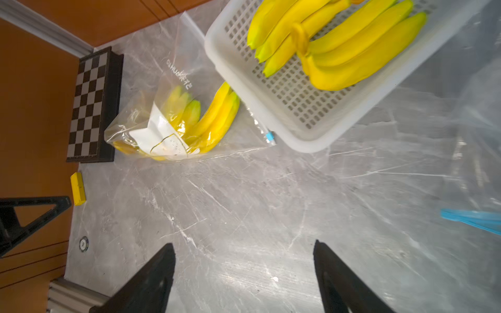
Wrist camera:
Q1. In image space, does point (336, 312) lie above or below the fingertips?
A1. below

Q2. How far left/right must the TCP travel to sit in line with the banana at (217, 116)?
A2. 6 centimeters to the left

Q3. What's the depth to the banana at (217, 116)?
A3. approximately 35 centimeters

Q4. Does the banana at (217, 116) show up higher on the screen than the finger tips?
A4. yes

